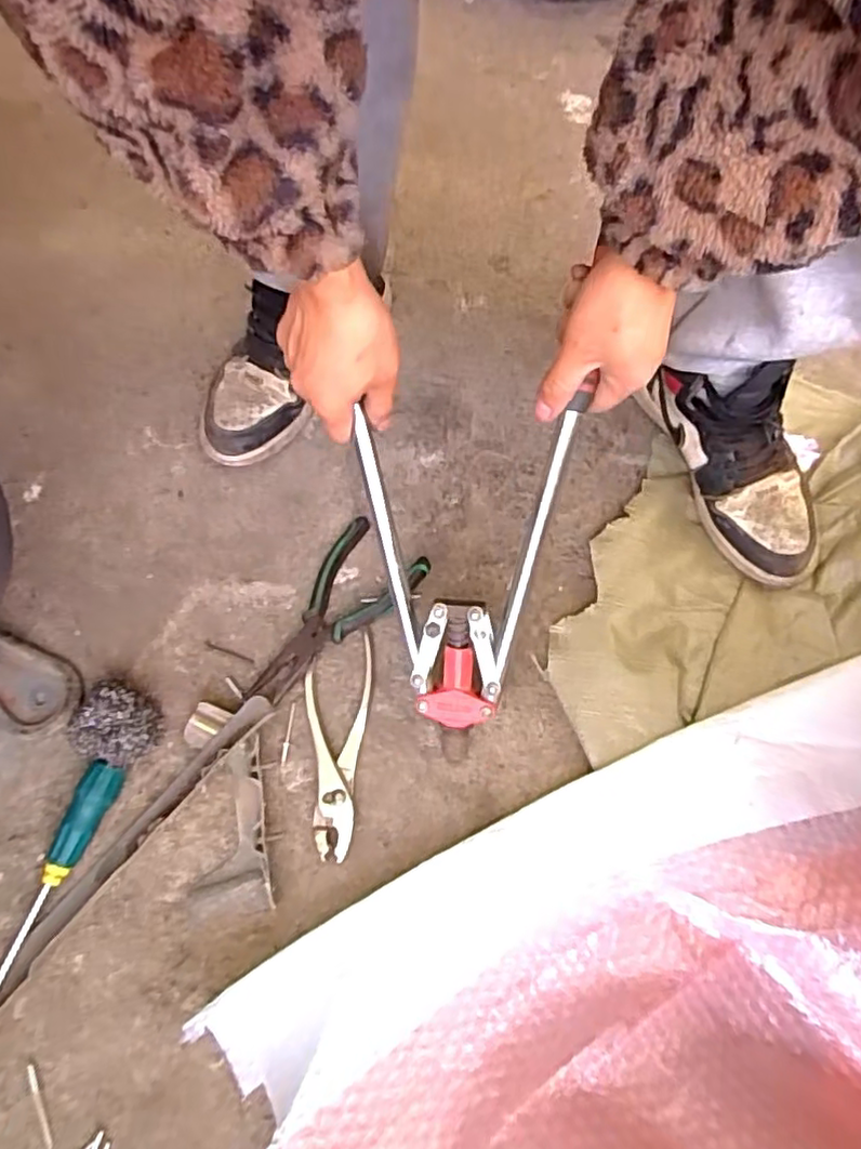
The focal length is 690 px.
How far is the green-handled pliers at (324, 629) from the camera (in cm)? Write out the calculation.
Edges: (370, 526), (243, 698)
True size parallel to the image plane ≈ 18.8 cm
Apparent size = √((370 - 243)² + (698 - 526)²) = 214 px
Distance from the camera = focal length · true size / apparent size = 690 · 18.8 / 214 = 60.6 cm
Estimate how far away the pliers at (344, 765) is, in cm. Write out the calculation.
Edges: (368, 631), (323, 861)
True size parallel to the image plane ≈ 19.3 cm
Apparent size = √((368 - 323)² + (861 - 631)²) = 234 px
Distance from the camera = focal length · true size / apparent size = 690 · 19.3 / 234 = 56.9 cm
